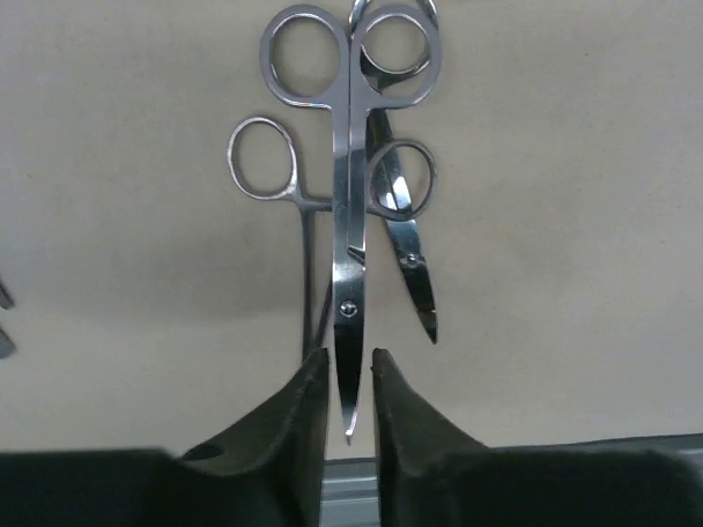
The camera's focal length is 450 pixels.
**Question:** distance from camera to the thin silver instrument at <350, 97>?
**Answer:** Close to 139 mm.

